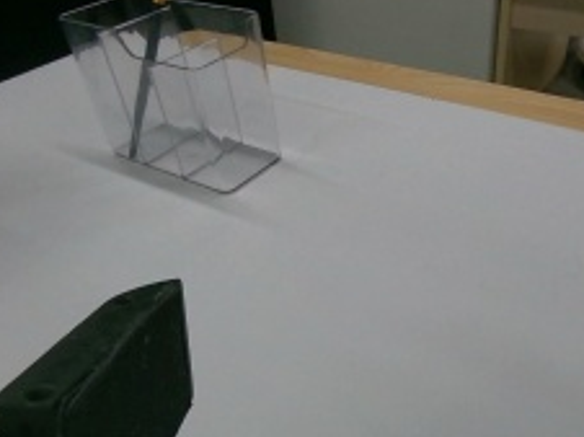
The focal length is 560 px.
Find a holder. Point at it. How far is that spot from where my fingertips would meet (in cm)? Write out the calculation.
Where the fingertips would meet: at (412, 303), depth ≈ 11.2 cm
Holder: at (197, 94), depth ≈ 32.7 cm
Ahead = object depth - fingertip depth = 32.7 - 11.2 = 21.5 cm
Right of the fingertips ≈ -10.8 cm
Down from the fingertips ≈ -10.9 cm
Total distance = √(ahead² + right² + down²) = √(21.5² + (-10.8)² + (-10.9)²) = 26.4 cm
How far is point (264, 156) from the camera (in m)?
0.389
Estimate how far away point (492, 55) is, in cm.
147.7
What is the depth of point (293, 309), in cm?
28.7
